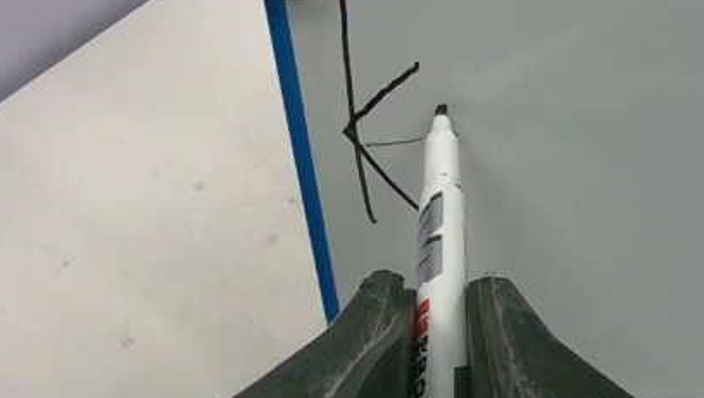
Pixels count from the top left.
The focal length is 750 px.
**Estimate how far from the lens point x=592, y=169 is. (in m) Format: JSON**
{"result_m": 0.190}

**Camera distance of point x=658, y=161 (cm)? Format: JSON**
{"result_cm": 18.0}

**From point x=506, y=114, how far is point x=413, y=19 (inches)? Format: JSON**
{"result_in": 1.3}

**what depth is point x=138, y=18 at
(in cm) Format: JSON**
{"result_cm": 69.4}

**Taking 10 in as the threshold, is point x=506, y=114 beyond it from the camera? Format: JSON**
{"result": false}

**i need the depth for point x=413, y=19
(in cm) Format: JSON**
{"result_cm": 18.8}

